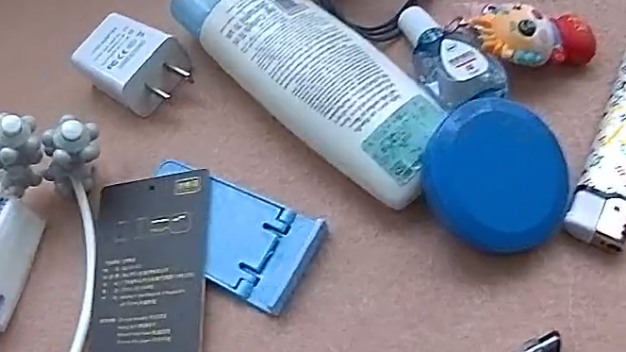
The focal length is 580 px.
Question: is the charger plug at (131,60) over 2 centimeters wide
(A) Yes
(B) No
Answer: A

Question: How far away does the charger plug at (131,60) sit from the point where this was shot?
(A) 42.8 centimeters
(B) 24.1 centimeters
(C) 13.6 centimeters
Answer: B

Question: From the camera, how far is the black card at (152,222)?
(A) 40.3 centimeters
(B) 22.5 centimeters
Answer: B

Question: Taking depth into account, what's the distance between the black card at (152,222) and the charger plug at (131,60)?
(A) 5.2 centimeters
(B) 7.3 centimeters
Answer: B

